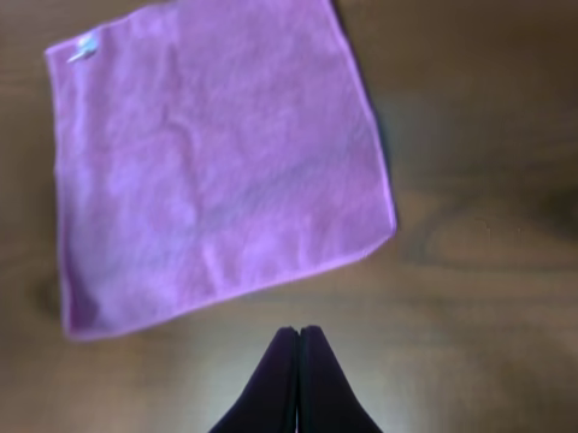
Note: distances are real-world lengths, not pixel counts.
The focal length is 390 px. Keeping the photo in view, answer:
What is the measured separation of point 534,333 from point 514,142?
0.425 feet

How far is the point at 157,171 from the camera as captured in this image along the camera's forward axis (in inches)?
13.64

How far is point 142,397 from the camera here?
31.3 centimetres

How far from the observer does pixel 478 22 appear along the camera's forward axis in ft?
0.96

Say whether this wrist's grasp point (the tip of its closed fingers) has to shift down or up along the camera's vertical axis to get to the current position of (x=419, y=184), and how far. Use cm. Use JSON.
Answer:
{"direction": "up", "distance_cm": 5.8}

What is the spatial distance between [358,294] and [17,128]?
1.280 feet

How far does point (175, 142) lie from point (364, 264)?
0.20 metres

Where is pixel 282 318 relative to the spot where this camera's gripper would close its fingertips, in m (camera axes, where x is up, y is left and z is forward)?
(-0.042, 0.007, 0.198)

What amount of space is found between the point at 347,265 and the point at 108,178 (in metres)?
0.23

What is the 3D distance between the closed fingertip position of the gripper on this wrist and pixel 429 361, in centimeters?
19.8

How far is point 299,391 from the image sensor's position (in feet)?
0.24

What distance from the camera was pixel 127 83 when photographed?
0.38 m

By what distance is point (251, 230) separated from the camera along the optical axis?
12.19 inches

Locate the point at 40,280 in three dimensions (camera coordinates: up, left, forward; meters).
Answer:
(-0.060, 0.230, 0.365)

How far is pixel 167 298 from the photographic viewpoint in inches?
12.60

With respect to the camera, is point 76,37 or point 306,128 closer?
point 306,128

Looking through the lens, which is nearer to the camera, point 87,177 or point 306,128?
point 306,128

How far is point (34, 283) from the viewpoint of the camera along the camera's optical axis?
36.6cm

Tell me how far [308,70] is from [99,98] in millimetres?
211

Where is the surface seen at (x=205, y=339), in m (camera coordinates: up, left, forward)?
(-0.097, 0.065, 0.307)

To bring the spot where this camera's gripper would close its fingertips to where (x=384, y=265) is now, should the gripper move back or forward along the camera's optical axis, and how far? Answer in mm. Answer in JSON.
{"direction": "forward", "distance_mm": 184}

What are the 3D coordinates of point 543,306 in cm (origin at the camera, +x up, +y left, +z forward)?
(-5.8, -16.3, 24.5)

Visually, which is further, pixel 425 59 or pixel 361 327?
pixel 425 59

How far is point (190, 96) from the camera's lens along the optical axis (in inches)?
13.90

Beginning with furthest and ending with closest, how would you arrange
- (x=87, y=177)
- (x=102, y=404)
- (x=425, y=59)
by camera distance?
(x=87, y=177), (x=102, y=404), (x=425, y=59)

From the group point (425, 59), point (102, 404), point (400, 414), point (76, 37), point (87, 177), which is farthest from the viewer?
point (76, 37)

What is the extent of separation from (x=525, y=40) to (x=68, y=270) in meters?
0.42
